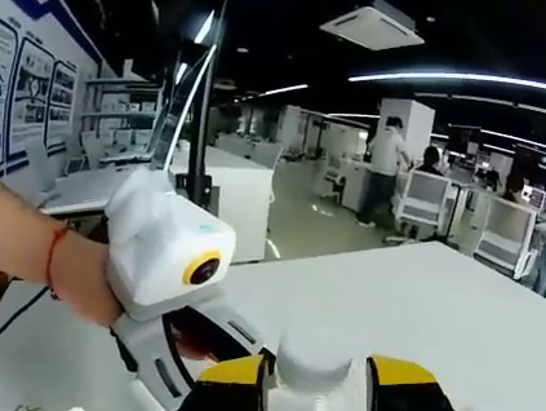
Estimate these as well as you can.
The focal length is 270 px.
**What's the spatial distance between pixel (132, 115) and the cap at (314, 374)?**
~5.25 metres

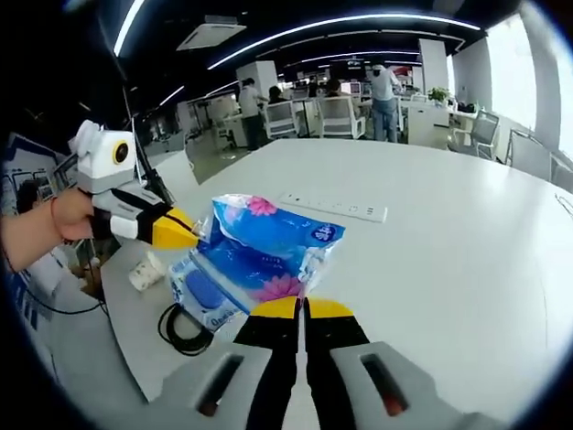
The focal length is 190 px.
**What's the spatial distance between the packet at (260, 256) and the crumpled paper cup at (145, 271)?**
~0.35 metres

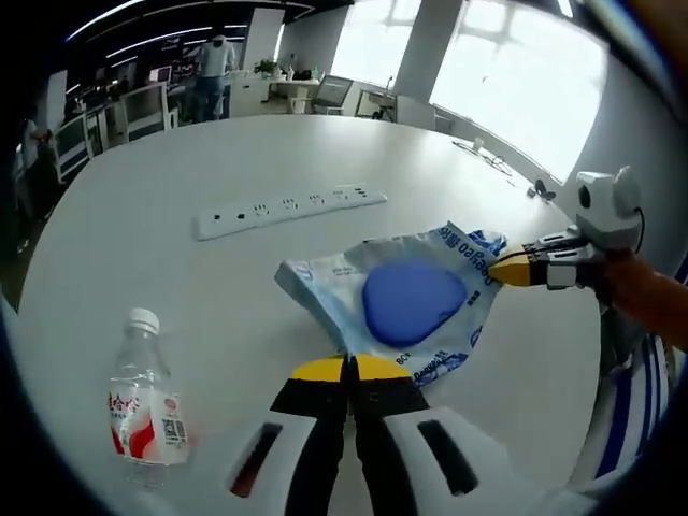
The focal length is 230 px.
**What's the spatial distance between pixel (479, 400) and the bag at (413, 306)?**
~0.13 metres

